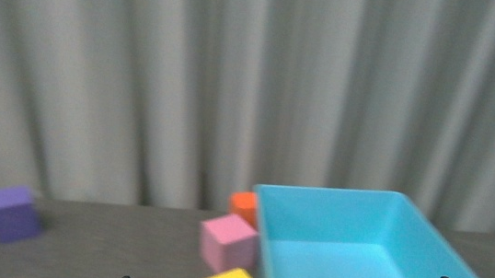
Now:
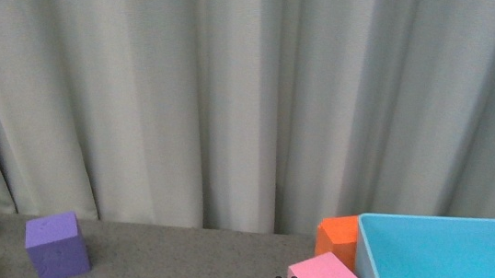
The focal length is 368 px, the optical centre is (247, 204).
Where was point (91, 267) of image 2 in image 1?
[41, 231]
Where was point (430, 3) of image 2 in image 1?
[309, 33]
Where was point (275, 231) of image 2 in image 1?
[200, 207]
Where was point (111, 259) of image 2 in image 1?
[59, 226]
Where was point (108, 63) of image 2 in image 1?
[60, 63]
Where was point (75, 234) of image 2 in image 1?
[29, 201]
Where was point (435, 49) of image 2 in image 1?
[315, 66]
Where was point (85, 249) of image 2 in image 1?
[36, 216]
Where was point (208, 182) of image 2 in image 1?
[144, 166]
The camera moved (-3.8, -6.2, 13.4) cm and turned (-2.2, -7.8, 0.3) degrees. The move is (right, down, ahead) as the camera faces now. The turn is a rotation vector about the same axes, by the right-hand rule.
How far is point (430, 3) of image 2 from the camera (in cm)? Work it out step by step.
In image 1: (309, 33)
Lens distortion: small
With the camera's turn undone = (309, 33) rotated by (2.2, 7.8, -0.3) degrees = (363, 9)
Parallax in x = 363 - 430 = -67 px
Pixels from centre = 363 - 247 = 116 px
Depth = (focal length * move right - pixels from centre * move ahead) / parallax = (368 * (-3.8) - 116 * 13.4) / (-67) = (-1398.4 - 1554.4) / (-67) = -2952.8 / (-67) = 44.1 cm
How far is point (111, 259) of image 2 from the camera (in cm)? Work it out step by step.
In image 1: (59, 226)
Lens distortion: small
With the camera's turn undone = (59, 226) rotated by (2.2, 7.8, -0.3) degrees = (119, 212)
Parallax in y = 212 - 259 = -47 px
Pixels from centre = 212 - 204 = 8 px
Depth = (focal length * move down - pixels from centre * move ahead) / parallax = (368 * (-6.2) - 8 * 13.4) / (-47) = (-2281.6 - 107.2) / (-47) = -2388.8 / (-47) = 50.8 cm
